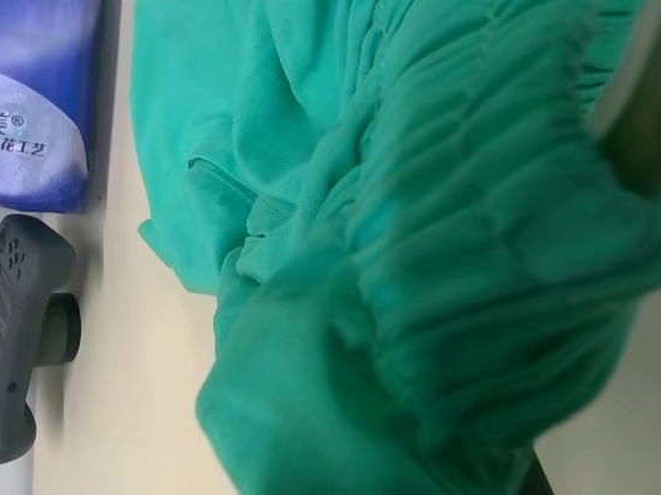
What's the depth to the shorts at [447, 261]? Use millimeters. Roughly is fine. 73 millimetres
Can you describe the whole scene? A bunched-up green garment fills much of the view, resting on a pale, cream-coloured surface. On the left are a blue package with a pale label bearing Chinese characters and a dark grey device with a cluster of small holes. Part of a blurry, dark olive object shows at the right edge.
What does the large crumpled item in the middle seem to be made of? Soft woven fabric
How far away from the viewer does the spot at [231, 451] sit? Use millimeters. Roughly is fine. 72 millimetres
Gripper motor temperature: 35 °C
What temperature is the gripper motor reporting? The gripper motor is reporting 35 °C.
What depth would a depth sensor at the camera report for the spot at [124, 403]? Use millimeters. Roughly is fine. 318 millimetres
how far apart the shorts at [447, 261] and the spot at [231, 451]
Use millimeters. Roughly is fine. 45 millimetres
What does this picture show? A close-up view of a crumpled green piece of clothing with a gathered section, lying on a pale surface with a few other objects at the edges.
